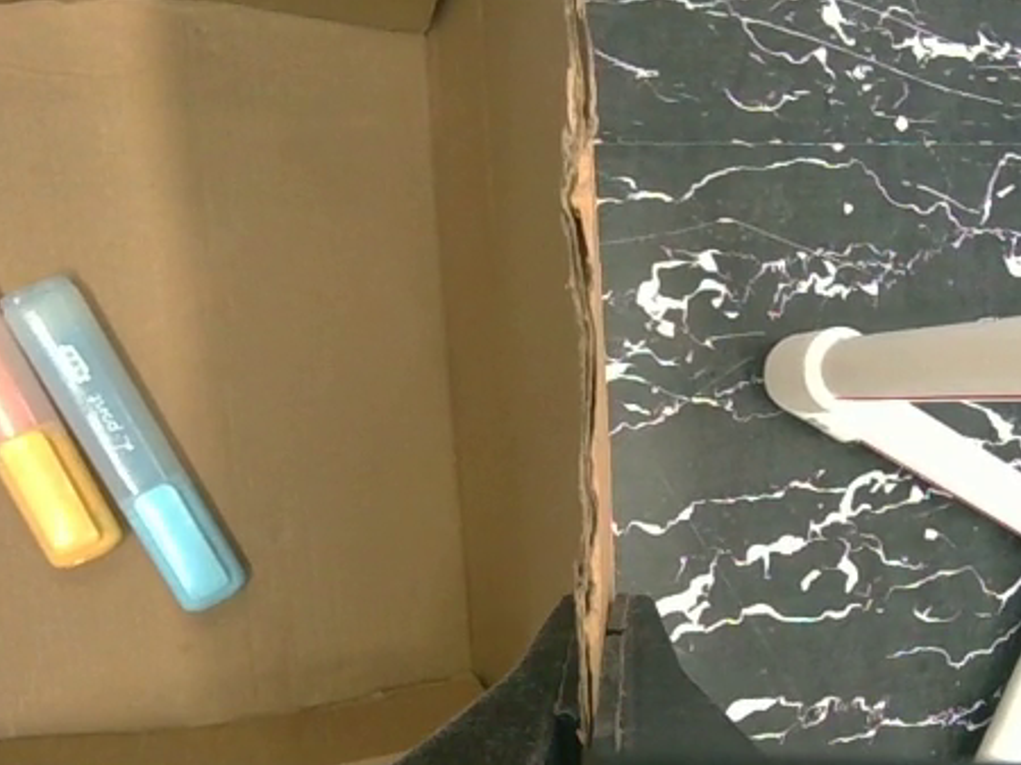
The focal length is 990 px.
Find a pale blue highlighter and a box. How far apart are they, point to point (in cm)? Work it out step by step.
Pale blue highlighter: pixel (48, 314), depth ≈ 31.0 cm
Box: pixel (262, 132), depth ≈ 33.3 cm
Difference in the image plane ≈ 8.9 cm
Depth difference = 33.3 - 31.0 = 2.3 cm
Straight-line distance = √(difference in the image plane² + depth difference²) = √(8.9² + 2.3²) = 9.2 cm
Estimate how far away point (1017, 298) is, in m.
0.476
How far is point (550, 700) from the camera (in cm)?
9.9
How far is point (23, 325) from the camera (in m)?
0.309
